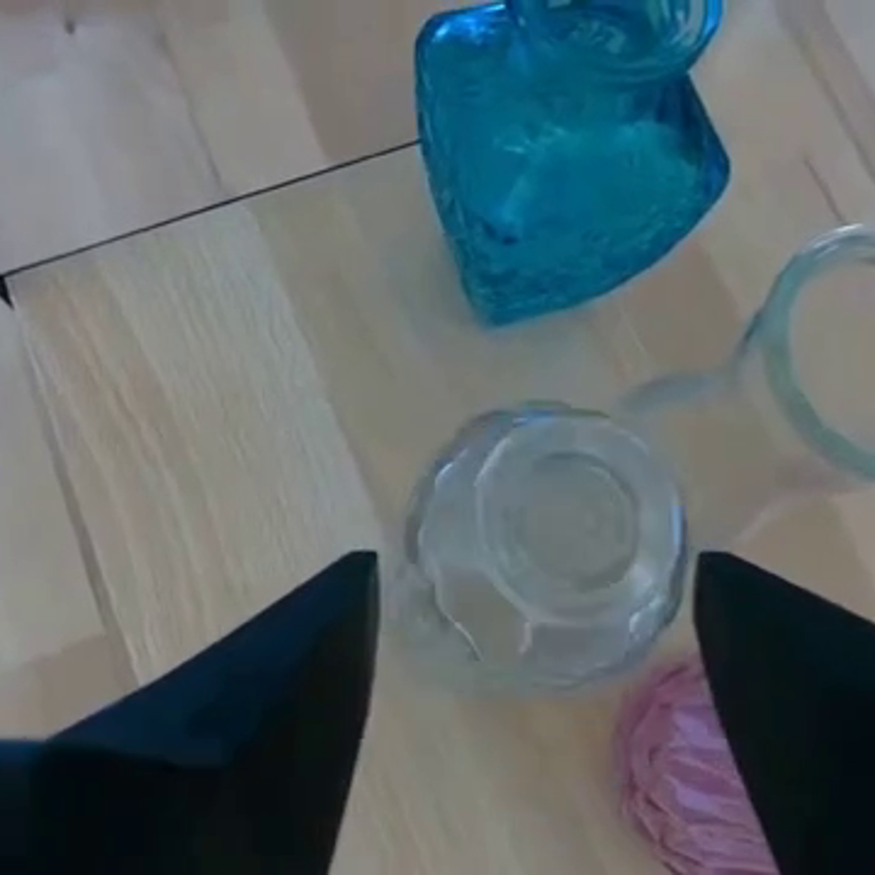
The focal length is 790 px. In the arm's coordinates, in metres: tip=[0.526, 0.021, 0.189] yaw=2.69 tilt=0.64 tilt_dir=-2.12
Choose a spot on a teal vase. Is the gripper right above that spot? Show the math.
Teal vase: at (565, 147)
Going straight down, the gripper lands at: (515, 597)
Gap right in the image ≈ 0.017 m
Gap up in the image ≈ 0.108 m
Image right, in the arm's axes = (cos(yaw), sin(yaw)) = (cos(2.69), sin(2.69)) = (-0.900, 0.436)
Image up, in the arm's axes = (-sin(yaw), cos(yaw)) = (-0.436, -0.900)
Move = gap right × image right + gap up × image up = 0.017 × (-0.900, 0.436) + 0.108 × (-0.436, -0.900) = (-0.062, -0.090) m
Goal = tip + move = (0.526, 0.021) + (-0.062, -0.090) = (0.464, -0.069) m
Length of the move = √((-0.062)² + (-0.090)²) = 0.109 m
Lined up (within 0.02 m)? 0.109 ≥ 0.02, so no
